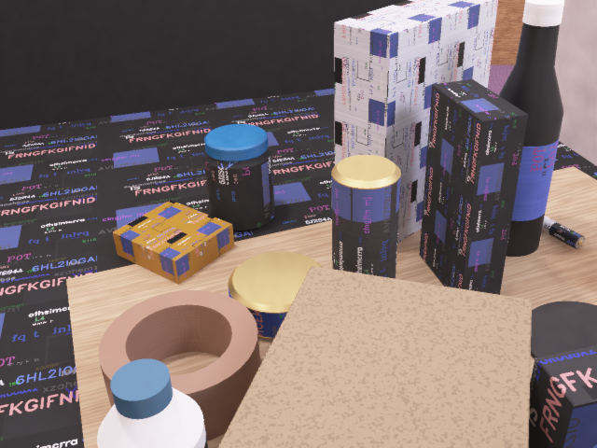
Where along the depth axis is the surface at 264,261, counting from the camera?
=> approximately 57.1 centimetres
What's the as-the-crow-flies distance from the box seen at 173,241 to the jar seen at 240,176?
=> approximately 9.0 centimetres
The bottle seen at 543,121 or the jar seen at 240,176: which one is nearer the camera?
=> the bottle
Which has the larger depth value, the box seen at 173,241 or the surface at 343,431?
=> the box seen at 173,241
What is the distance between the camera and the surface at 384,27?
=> approximately 54.4 centimetres
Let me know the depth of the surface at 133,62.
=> approximately 94.4 centimetres
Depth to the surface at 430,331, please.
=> approximately 41.6 centimetres
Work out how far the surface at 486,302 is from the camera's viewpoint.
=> approximately 43.9 centimetres
